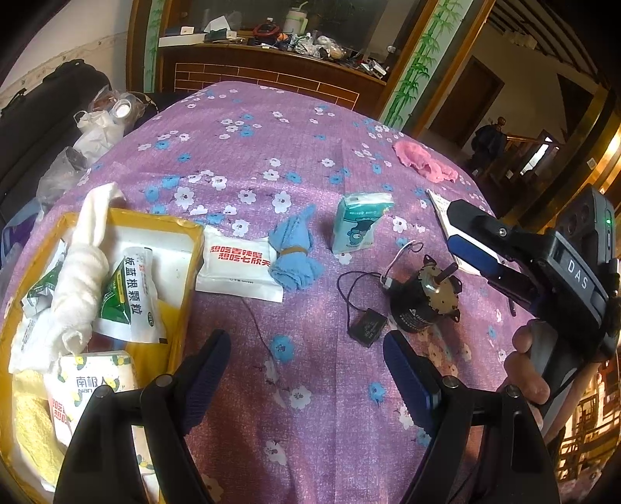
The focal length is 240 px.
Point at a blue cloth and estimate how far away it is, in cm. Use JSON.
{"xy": [294, 270], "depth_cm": 21.2}
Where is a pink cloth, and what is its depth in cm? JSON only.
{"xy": [410, 152], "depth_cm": 49.4}
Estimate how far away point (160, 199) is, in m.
0.223
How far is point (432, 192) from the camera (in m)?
0.431
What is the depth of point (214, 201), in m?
0.249
